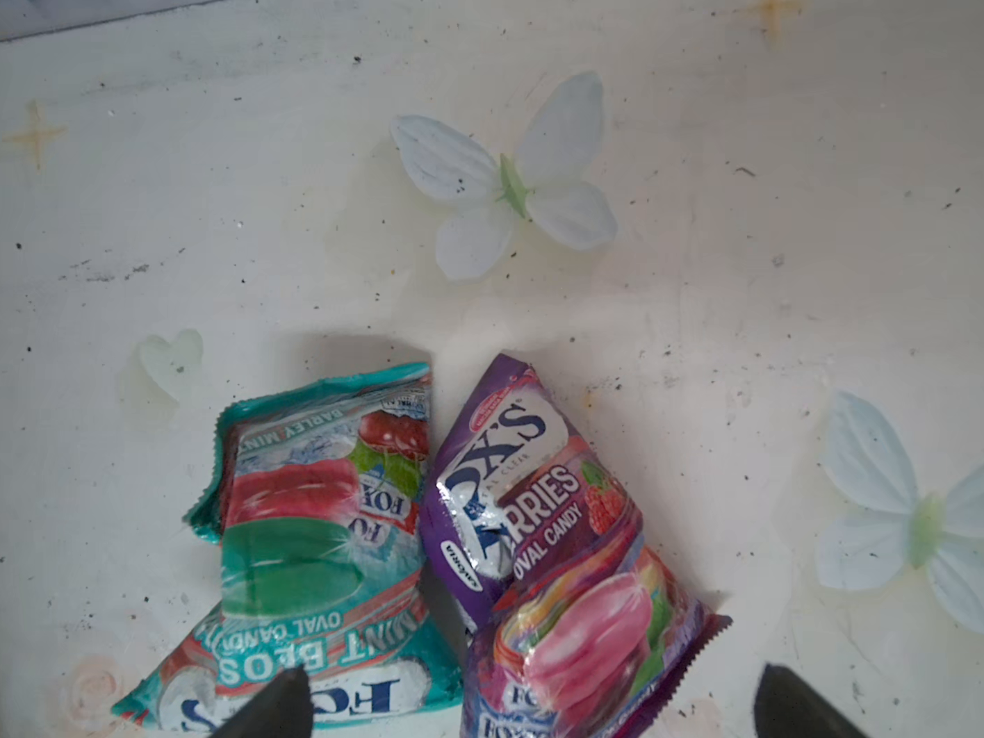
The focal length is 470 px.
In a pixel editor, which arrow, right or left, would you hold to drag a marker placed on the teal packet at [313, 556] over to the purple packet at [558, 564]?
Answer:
Right.
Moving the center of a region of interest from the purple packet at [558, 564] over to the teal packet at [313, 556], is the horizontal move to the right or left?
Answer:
Left.
